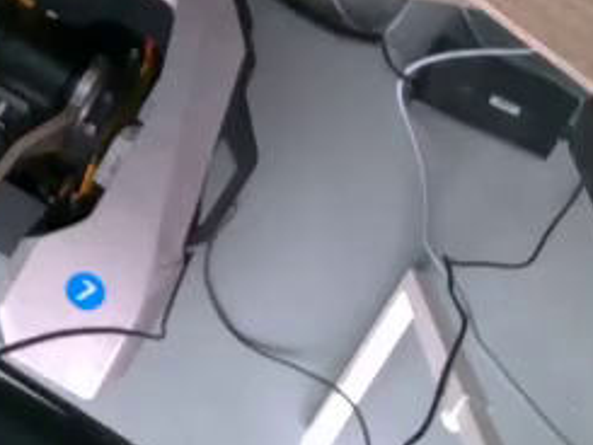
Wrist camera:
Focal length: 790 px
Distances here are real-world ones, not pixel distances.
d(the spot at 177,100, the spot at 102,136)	11.8 cm
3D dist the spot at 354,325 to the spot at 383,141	28.2 cm
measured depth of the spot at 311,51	109.3 cm
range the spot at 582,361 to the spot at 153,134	72.7 cm
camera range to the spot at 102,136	96.7 cm
